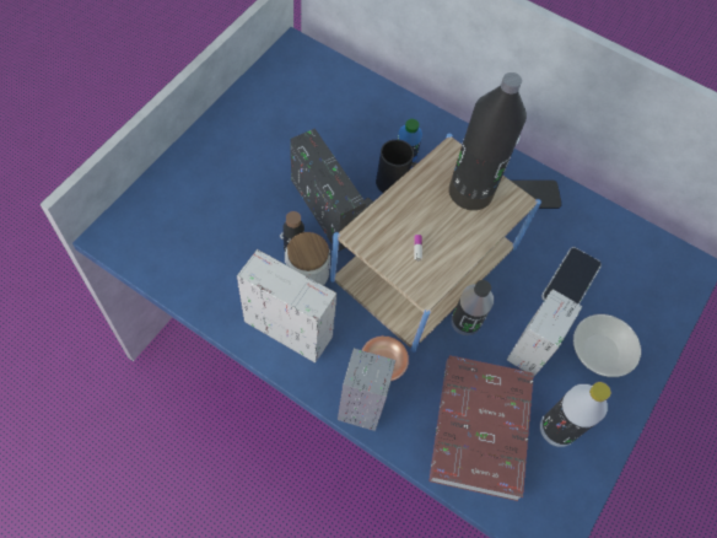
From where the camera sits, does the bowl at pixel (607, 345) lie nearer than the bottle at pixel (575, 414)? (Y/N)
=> N
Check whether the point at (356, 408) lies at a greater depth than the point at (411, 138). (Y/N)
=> N
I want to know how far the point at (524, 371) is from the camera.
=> 1.43 m
